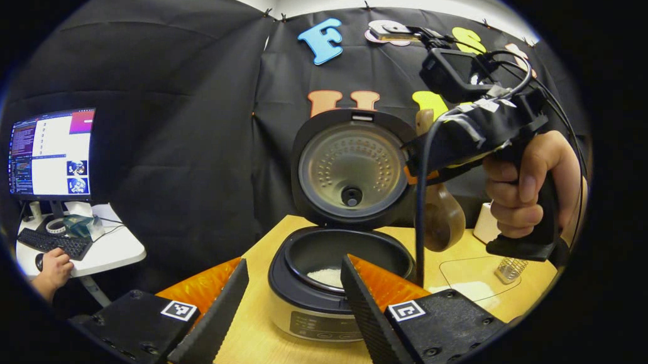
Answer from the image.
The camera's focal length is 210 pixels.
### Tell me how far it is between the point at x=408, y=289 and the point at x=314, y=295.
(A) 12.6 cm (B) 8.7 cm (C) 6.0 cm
(A) 12.6 cm

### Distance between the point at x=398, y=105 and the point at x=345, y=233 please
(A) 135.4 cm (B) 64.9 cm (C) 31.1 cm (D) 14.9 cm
(B) 64.9 cm

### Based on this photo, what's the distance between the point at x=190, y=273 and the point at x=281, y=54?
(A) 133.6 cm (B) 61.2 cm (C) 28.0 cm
(A) 133.6 cm

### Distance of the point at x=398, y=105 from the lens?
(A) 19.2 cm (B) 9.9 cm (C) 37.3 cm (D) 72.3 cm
(D) 72.3 cm

